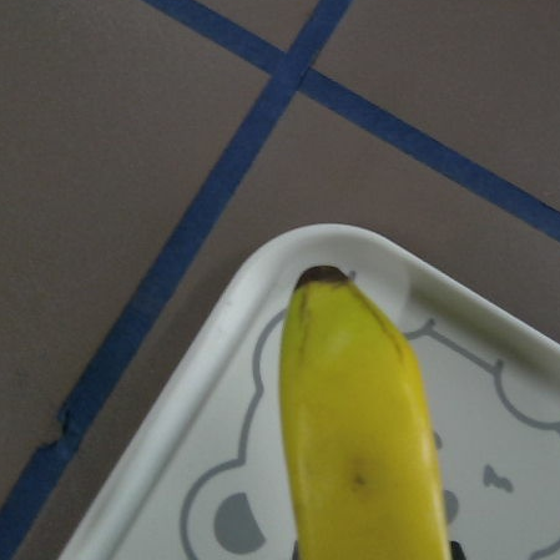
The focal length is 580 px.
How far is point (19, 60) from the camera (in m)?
0.187
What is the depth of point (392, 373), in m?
0.123
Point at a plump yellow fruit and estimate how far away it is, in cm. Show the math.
Position in the image: (361, 457)
Edges: (284, 427), (427, 406)
Span in pixels = sqrt((427 - 284)^2 + (427 - 406)^2) = 145 px
True span ≈ 3.1 cm
Depth = focal length * true span / span in pixels = 580 * 3.1 / 145 = 12.4 cm
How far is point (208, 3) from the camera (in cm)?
19.8
